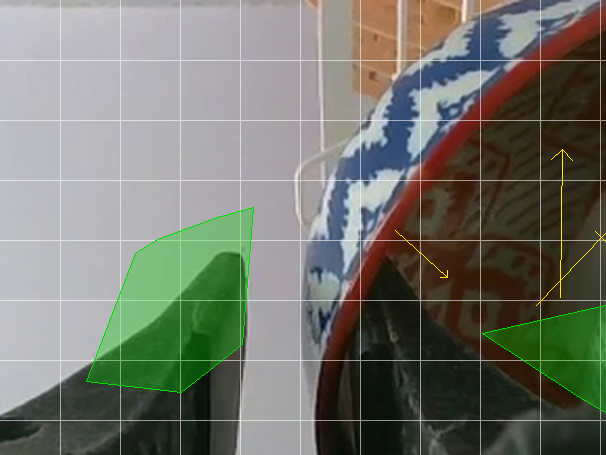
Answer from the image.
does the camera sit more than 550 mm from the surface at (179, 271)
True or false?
True

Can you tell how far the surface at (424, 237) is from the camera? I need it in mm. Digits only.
163

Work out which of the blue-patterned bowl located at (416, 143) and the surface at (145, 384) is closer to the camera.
surface at (145, 384)

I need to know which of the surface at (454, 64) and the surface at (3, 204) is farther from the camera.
surface at (3, 204)

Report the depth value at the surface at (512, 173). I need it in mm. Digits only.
163

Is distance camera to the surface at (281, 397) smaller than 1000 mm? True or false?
True

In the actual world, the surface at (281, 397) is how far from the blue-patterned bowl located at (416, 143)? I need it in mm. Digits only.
587

